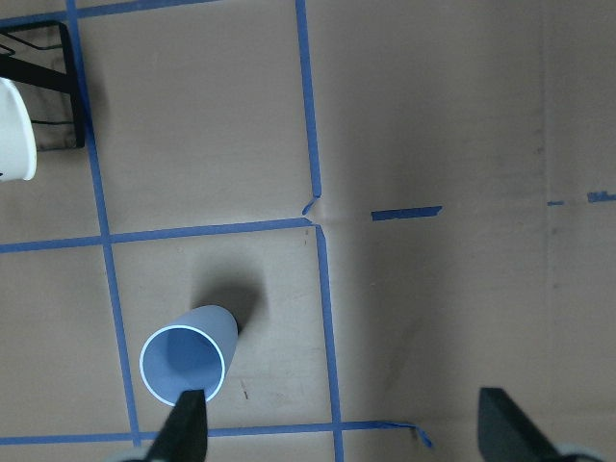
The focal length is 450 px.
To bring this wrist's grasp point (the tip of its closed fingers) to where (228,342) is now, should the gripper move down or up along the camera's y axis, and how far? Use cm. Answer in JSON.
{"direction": "down", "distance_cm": 5.2}

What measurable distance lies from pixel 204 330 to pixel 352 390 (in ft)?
0.650

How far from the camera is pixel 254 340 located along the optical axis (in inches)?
19.90

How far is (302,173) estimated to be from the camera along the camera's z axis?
474mm

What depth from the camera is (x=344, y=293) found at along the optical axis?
0.490 meters

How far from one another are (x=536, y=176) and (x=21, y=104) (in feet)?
1.595

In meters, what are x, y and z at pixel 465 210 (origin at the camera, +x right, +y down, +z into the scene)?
(0.161, -0.021, 0.468)

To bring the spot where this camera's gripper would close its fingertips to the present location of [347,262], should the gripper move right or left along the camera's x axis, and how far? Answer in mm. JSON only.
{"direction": "right", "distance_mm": 27}

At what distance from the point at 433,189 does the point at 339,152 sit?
0.348ft

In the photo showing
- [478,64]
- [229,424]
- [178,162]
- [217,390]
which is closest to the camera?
[217,390]

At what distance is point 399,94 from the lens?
45.6 centimetres

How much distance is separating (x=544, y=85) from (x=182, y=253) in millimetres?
417

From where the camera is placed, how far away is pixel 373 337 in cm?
49.5

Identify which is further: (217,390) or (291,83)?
(291,83)

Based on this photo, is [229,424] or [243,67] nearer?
[243,67]

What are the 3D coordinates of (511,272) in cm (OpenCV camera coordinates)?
(21.2, 4.5, 47.4)

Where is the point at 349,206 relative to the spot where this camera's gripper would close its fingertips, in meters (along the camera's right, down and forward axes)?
(0.028, -0.084, 0.315)

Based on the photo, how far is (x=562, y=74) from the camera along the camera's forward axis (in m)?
0.443

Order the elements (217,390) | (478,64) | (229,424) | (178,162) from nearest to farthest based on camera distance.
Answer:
(217,390), (478,64), (178,162), (229,424)

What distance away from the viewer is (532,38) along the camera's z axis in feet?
1.443

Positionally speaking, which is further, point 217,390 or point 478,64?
point 478,64

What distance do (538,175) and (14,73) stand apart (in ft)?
1.640

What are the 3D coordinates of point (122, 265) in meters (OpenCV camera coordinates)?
(-0.214, 0.039, 0.502)

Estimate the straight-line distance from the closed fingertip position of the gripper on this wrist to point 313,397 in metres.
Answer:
0.375

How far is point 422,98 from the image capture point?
0.455 metres

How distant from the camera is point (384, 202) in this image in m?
0.473

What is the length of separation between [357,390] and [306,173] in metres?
0.251
